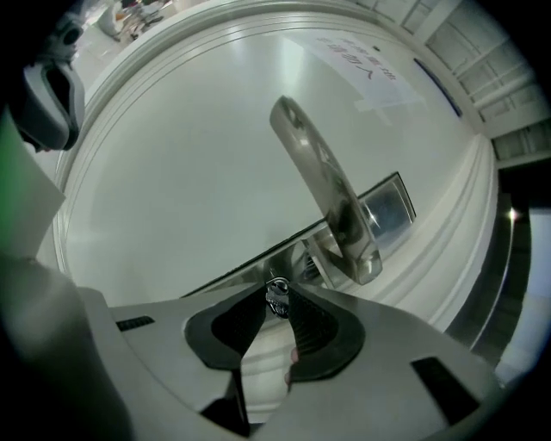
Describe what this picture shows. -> A fisheye view shows a gripper with dark fingertips near a shiny lever handle on a white door, with a paper sign with writing on it stuck above.
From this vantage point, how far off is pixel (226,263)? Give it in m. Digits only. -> 0.136
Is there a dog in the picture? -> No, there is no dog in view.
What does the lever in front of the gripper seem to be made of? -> It seems to be made of shiny metal.
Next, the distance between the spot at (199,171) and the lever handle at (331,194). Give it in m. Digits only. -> 0.147
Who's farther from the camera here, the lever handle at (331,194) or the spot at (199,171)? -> spot at (199,171)
